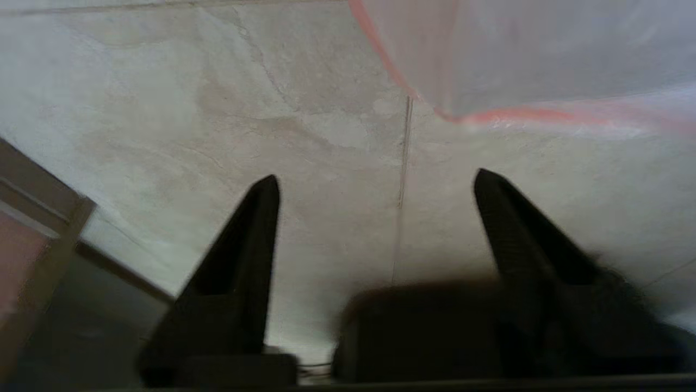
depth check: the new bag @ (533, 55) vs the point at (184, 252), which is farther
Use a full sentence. Measured from the camera, the farther of the new bag @ (533, 55) and the point at (184, 252) is the point at (184, 252).
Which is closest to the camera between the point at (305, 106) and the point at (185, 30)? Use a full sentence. Depth-wise, of the point at (305, 106) and the point at (185, 30), the nearer is the point at (185, 30).
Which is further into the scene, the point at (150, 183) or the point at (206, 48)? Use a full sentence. Measured from the camera, the farther of the point at (150, 183) and the point at (206, 48) is the point at (150, 183).
